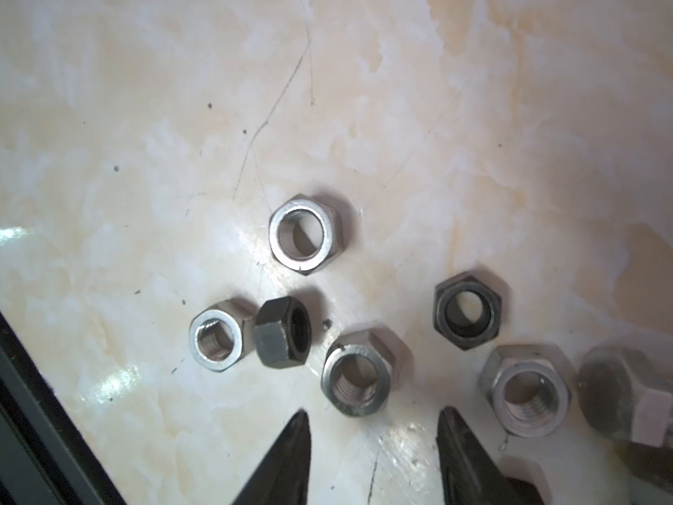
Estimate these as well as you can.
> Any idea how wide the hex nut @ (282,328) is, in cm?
around 2.1 centimeters
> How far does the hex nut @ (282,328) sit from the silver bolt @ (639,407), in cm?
around 10.4 centimeters
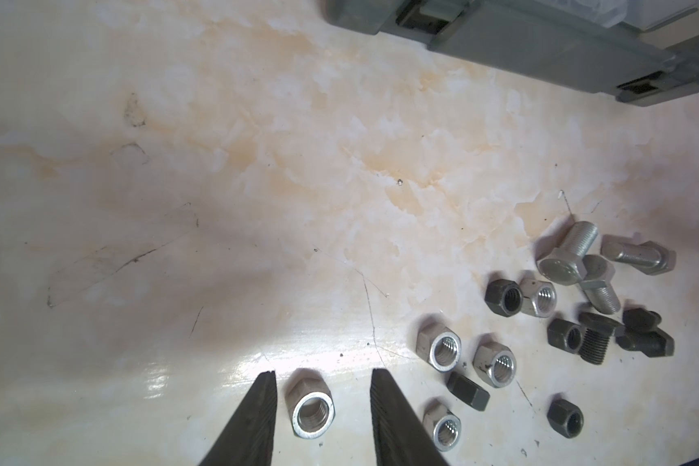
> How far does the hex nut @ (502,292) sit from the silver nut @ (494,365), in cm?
around 5.0 centimeters
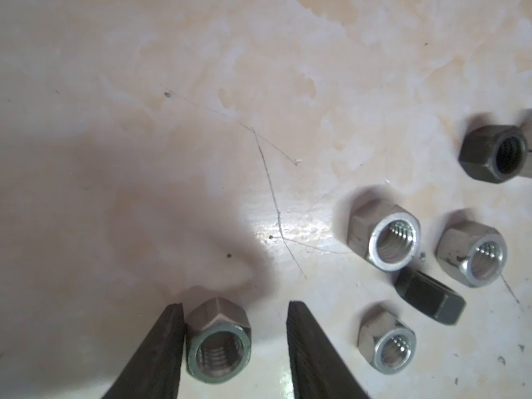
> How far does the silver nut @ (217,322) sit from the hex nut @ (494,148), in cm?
around 12.6 centimeters
